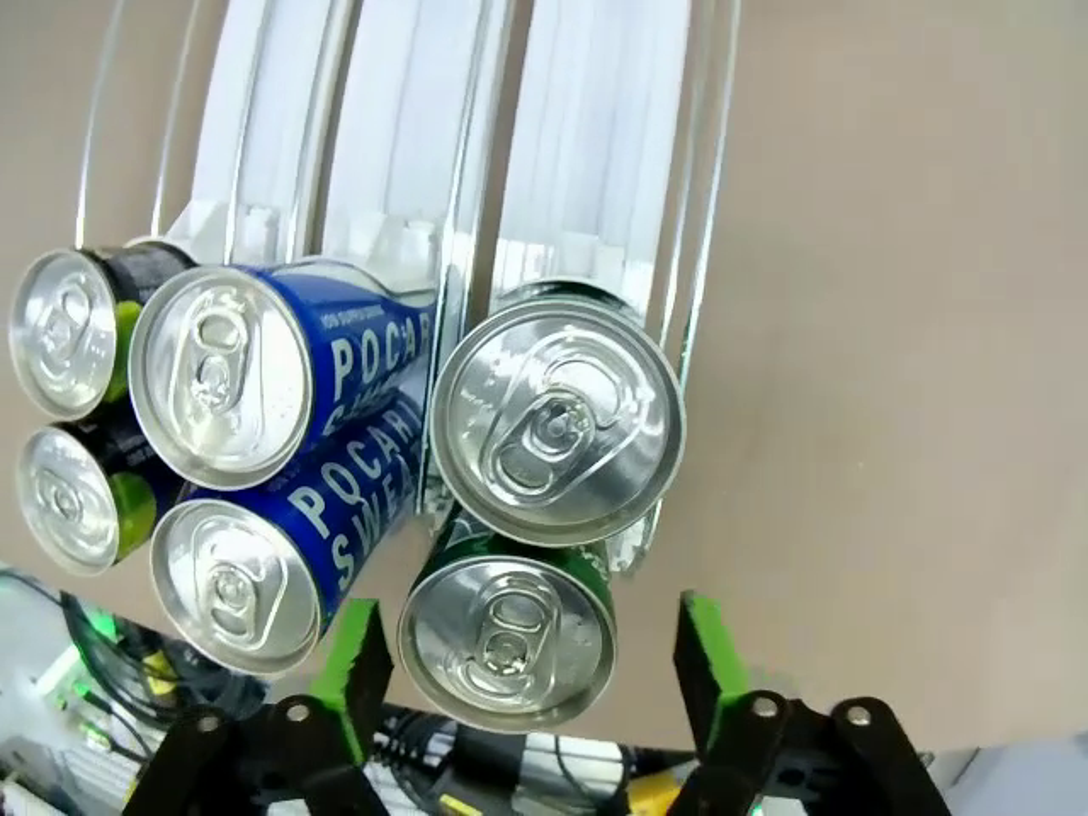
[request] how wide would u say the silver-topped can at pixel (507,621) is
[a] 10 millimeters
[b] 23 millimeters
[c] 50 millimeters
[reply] [c] 50 millimeters
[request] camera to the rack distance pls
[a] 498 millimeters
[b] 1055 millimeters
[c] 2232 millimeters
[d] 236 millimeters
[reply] [d] 236 millimeters
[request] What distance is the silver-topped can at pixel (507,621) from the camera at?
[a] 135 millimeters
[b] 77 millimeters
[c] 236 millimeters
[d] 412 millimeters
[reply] [a] 135 millimeters
